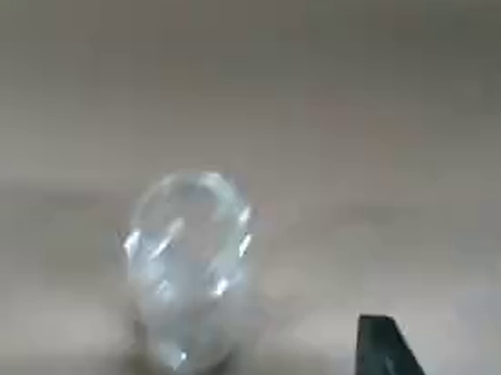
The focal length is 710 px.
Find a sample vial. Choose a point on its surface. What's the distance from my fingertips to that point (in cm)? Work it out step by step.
Where the fingertips would meet: at (154, 326), depth ≈ 15.6 cm
Sample vial: at (189, 273), depth ≈ 20.4 cm
Forward = object depth − fingertip depth = 20.4 − 15.6 = 4.8 cm
Right of the fingertips ≈ 0.8 cm
Down from the fingertips ≈ 0.0 cm
Total distance = √(forward² + right² + down²) = √(4.8² + 0.8² + 0.0²) = 4.9 cm
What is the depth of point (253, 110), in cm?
23.3
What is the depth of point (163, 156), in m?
0.224
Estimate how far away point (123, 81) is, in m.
0.239
